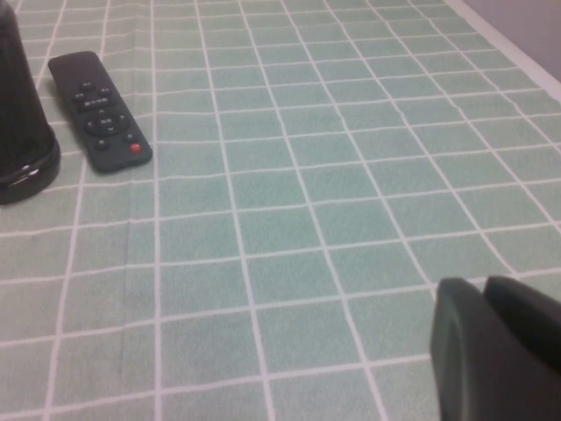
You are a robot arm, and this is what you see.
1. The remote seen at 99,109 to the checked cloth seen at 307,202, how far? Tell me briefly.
About 19 centimetres apart.
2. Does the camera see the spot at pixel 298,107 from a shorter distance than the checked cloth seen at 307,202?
No
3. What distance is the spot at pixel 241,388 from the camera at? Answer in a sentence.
I'd estimate 27 centimetres.
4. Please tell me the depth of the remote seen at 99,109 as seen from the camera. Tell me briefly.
Somewhere near 43 centimetres.
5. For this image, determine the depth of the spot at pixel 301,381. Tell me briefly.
Roughly 27 centimetres from the viewpoint.
